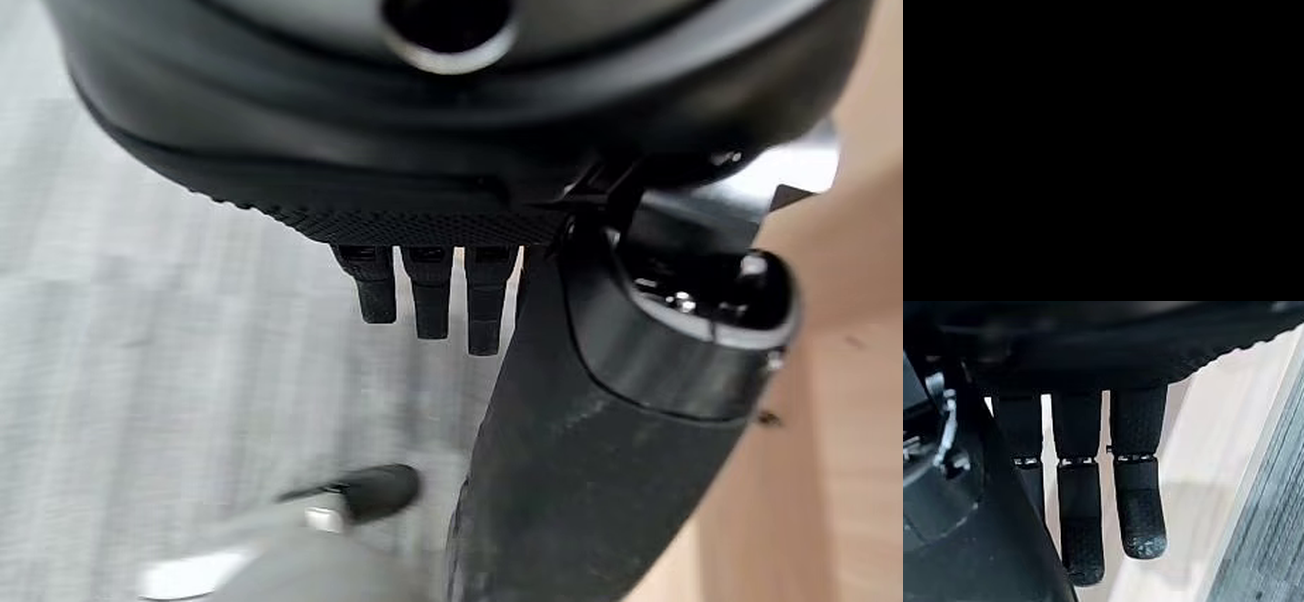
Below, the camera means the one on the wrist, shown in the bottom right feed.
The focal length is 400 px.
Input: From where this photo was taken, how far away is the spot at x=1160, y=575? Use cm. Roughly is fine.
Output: 54
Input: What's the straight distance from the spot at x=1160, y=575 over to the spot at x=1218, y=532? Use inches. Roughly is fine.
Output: 4
